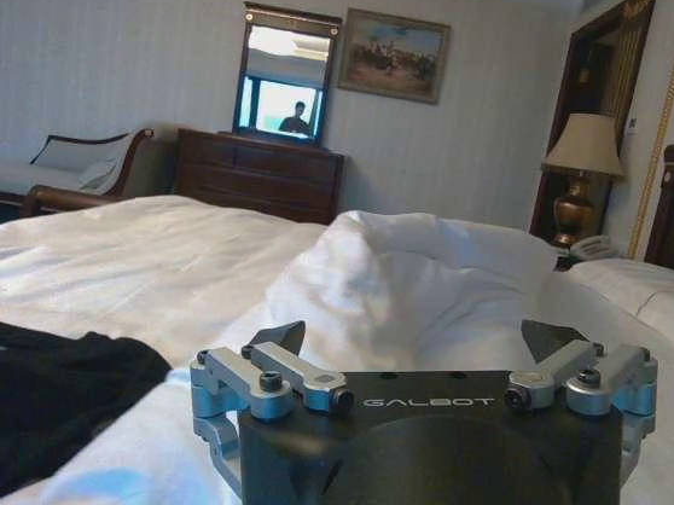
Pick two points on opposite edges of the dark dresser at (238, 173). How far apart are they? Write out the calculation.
Physical span ≈ 114.0 cm
Edges: (177, 164), (338, 189)
Span in pixels = √((338 - 177)² + (189 - 164)²) = 163 px
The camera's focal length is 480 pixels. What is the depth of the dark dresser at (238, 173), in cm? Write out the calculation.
Depth = focal length · physical span / span in pixels = 480 · 114.0 / 163 = 335.7 cm
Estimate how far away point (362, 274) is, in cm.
42.1
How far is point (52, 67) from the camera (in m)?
3.69
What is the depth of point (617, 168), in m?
2.45
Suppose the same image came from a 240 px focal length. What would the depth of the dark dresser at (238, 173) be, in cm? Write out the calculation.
Depth = focal length · physical span / span in pixels = 240 · 114.0 / 163 = 167.9 cm
